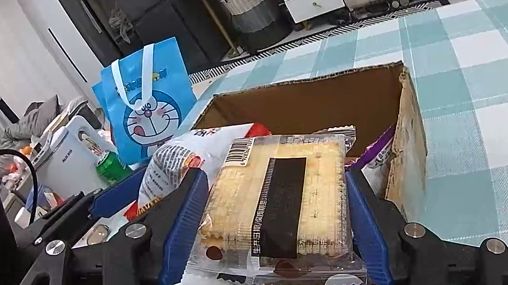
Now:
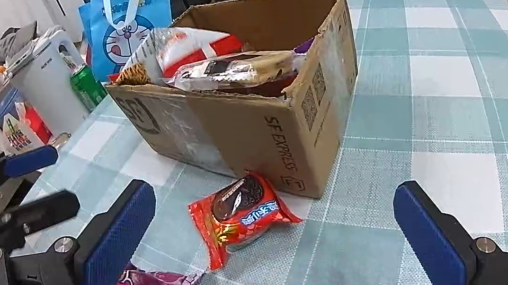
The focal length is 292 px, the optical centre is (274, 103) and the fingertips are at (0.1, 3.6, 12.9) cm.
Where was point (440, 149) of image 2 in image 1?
out of view
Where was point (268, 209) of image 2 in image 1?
out of view
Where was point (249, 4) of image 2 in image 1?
[285, 89]
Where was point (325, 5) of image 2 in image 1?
[383, 86]
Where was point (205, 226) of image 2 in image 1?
out of view
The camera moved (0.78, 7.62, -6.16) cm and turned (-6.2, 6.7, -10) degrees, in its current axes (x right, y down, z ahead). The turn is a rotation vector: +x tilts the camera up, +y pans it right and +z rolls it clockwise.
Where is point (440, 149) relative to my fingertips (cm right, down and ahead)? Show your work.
Match in image 1: out of view, so can't triangulate
Depth by eye ≈ 23.6 cm
Right of the camera ≈ 15.4 cm
Down from the camera ≈ 4.3 cm
From the fingertips = (right, down, depth) - fingertips = (15.4, 4.3, 23.6) - (0.1, 3.6, 12.9) = (15.3, 0.7, 10.7) cm
Between the fingers? no
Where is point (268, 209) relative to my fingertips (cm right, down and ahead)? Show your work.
Match in image 1: out of view, so can't triangulate
Depth by eye ≈ 20.7 cm
Right of the camera ≈ -0.5 cm
Down from the camera ≈ 7.9 cm
From the fingertips = (right, down, depth) - fingertips = (-0.5, 7.9, 20.7) - (0.1, 3.6, 12.9) = (-0.6, 4.3, 7.8) cm
Between the fingers? no
